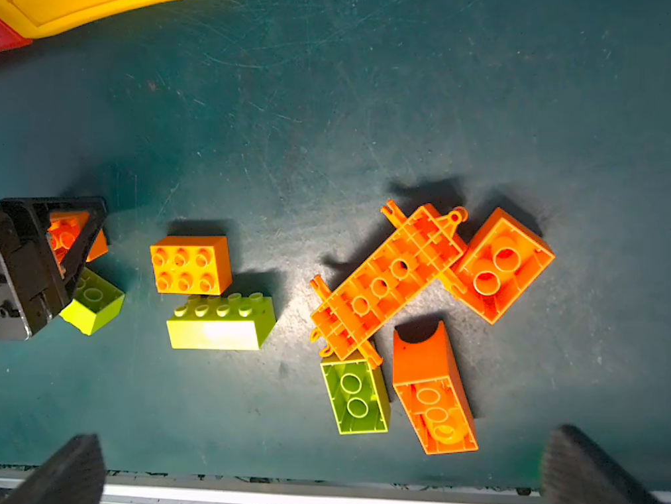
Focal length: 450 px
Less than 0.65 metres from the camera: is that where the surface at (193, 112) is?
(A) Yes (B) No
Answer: (A)
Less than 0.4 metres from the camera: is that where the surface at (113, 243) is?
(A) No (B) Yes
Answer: (B)
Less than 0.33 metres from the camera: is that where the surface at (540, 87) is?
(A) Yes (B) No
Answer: (A)
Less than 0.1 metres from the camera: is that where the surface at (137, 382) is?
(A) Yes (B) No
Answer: (B)
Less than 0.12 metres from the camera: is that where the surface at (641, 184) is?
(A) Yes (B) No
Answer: (B)
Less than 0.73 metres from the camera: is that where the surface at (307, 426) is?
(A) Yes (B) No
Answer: (A)
